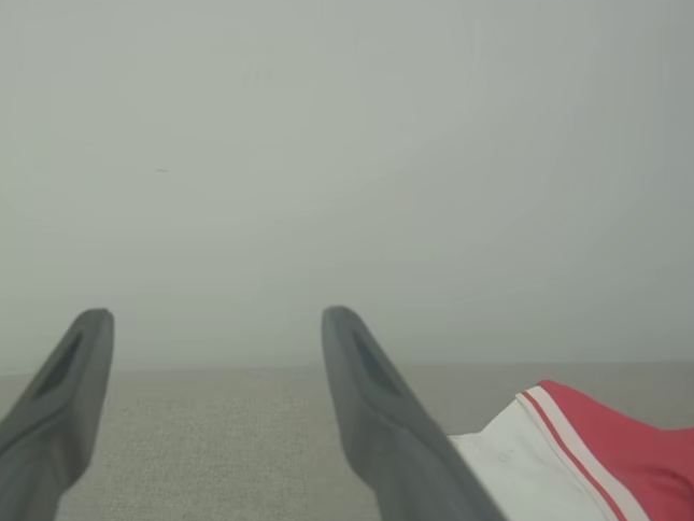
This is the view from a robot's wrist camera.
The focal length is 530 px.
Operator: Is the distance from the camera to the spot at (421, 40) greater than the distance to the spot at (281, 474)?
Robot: yes
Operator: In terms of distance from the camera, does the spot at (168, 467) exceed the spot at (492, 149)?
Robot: no
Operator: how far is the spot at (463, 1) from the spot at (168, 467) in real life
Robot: Around 0.525 metres, point to point.
